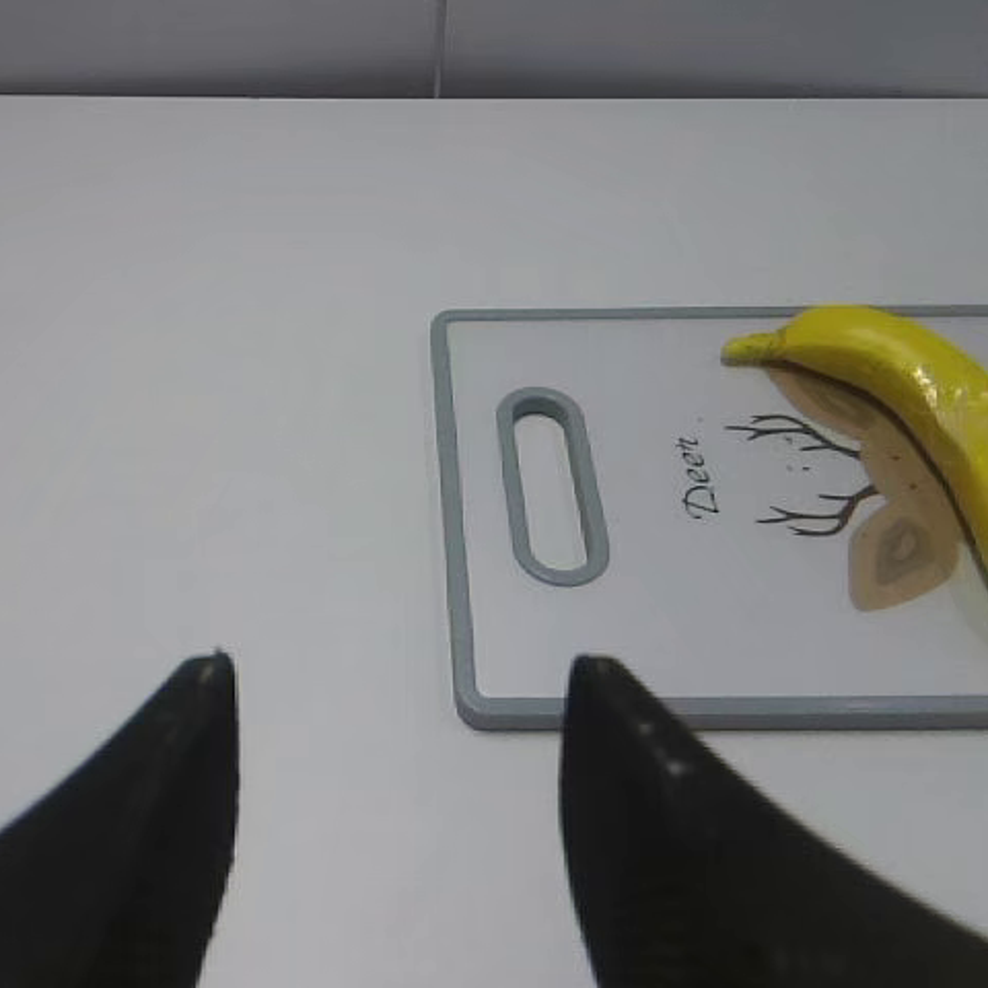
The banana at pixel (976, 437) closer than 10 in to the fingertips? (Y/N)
N.
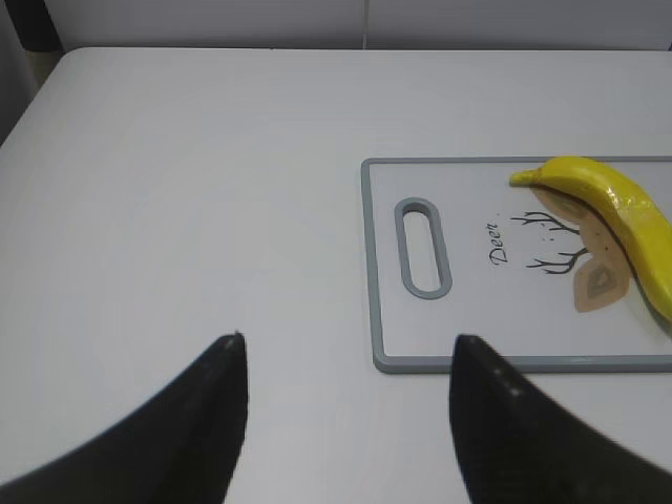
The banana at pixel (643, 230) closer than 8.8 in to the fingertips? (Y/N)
N.
